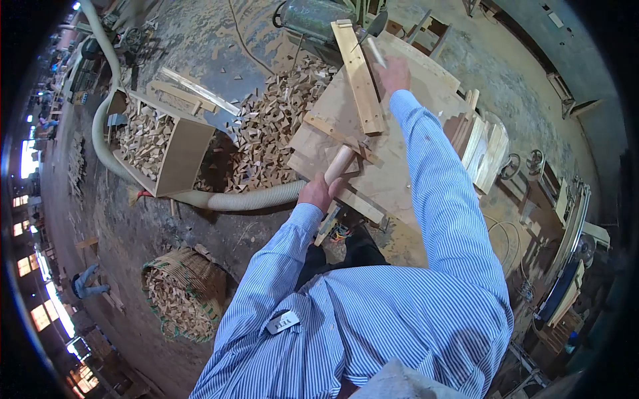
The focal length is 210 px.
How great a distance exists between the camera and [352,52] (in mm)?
511

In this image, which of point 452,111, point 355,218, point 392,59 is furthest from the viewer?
point 355,218

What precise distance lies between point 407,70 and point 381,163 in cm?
28.0

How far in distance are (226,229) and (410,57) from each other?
1636 millimetres

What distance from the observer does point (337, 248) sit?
1.48m

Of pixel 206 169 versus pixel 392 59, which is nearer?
pixel 392 59

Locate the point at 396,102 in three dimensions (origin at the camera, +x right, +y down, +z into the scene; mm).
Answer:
(183, -237, 430)

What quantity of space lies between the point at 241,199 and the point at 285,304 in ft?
3.85

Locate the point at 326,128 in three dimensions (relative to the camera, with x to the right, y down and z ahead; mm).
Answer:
(15, -207, 556)

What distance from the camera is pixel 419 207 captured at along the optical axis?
1.109ft

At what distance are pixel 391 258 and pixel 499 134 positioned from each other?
1238 millimetres

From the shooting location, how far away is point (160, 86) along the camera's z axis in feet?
4.66

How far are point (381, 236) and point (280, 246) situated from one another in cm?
114.2

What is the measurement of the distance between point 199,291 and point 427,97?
157.3cm

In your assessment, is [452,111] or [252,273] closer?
[252,273]

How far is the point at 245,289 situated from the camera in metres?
0.34

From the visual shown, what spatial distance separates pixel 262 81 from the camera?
1.35m

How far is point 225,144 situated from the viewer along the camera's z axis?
56.83 inches

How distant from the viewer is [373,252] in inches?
31.85

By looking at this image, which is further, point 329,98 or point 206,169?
point 206,169

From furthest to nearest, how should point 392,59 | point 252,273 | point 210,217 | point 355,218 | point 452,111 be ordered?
point 210,217 → point 355,218 → point 452,111 → point 392,59 → point 252,273

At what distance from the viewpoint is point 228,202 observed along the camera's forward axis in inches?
53.32

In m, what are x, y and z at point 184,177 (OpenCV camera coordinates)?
(-0.946, -0.166, 1.198)
